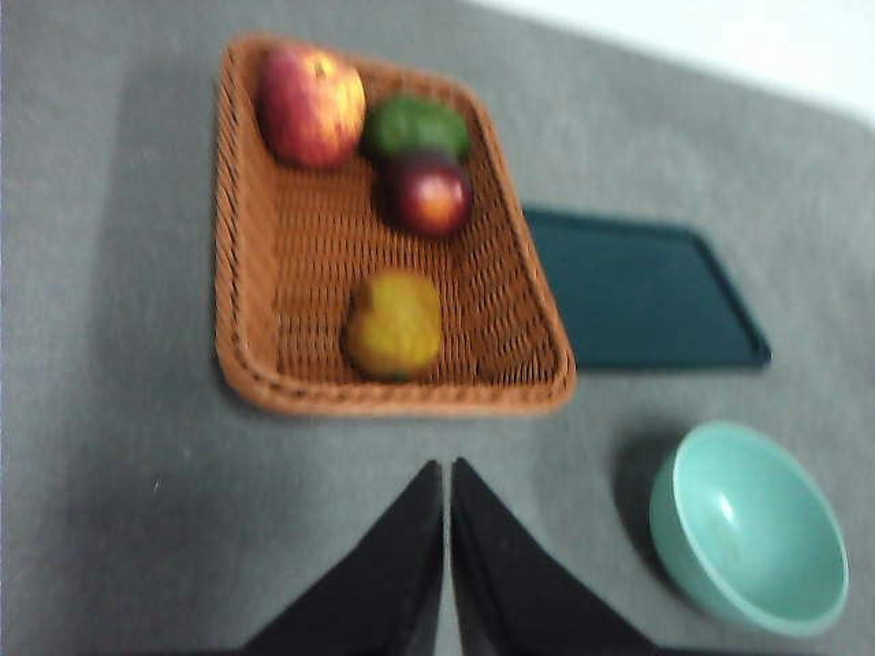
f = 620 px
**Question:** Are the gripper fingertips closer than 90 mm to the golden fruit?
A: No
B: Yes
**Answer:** A

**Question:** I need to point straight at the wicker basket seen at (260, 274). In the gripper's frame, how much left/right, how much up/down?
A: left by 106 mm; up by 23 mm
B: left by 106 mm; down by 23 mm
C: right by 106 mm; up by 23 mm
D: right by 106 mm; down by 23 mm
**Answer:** B

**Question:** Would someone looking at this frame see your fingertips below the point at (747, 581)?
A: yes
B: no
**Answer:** B

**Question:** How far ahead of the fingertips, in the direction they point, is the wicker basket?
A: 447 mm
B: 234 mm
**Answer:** B

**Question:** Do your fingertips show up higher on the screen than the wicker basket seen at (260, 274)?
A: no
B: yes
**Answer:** A

